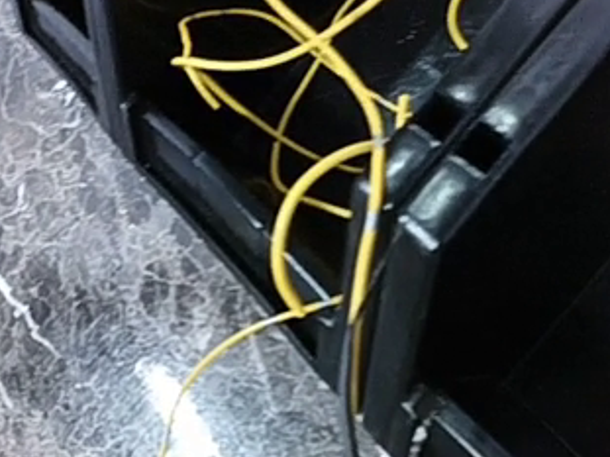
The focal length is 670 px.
Depth of the spot at pixel x=365, y=138 from the viewer? (Unit: millimetres) Leave out the unit.
=> 201
Depth of the spot at pixel x=334, y=257 from the viewer? (Unit: millimetres) Leave out the unit.
=> 160
Depth of the spot at pixel x=128, y=414 from the viewer? (Unit: millimetres) Leave out the unit.
=> 220
Depth of the spot at pixel x=269, y=422 from the viewer? (Unit: millimetres) Leave out the unit.
=> 192
